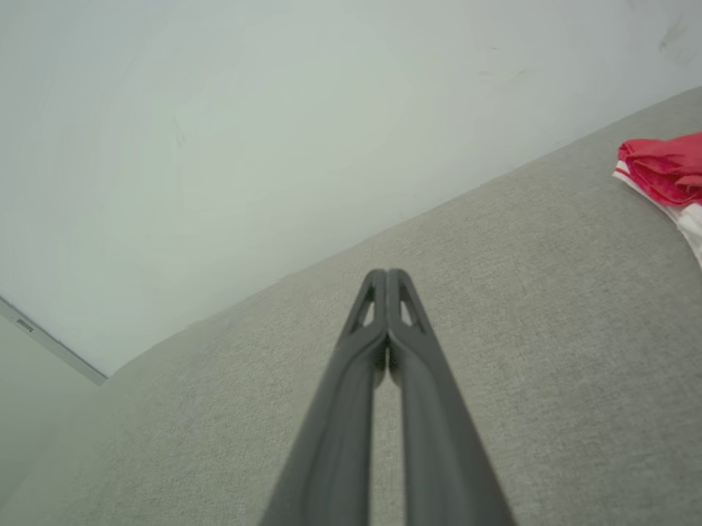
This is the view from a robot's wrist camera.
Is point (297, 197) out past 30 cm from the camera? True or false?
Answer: true
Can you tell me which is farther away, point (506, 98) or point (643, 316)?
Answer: point (506, 98)
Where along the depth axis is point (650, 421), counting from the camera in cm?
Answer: approx. 15.2 cm
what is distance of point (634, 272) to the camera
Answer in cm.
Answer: approx. 21.1 cm
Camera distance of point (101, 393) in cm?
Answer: approx. 66.1 cm
